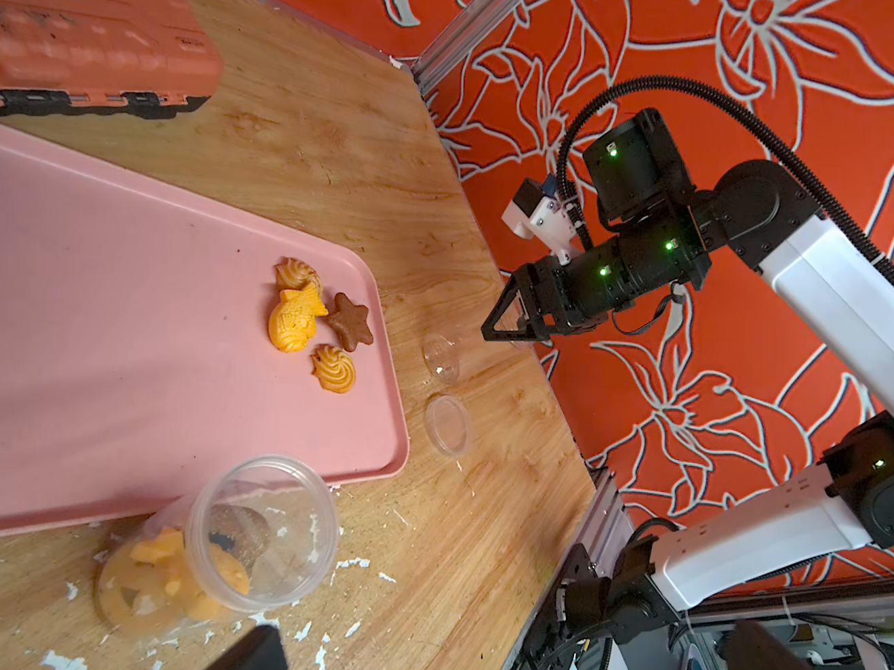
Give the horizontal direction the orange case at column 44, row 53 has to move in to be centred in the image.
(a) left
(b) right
(b)
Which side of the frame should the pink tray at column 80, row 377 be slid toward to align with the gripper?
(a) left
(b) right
(b)
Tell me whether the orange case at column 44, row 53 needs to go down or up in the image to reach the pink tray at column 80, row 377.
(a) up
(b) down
(b)
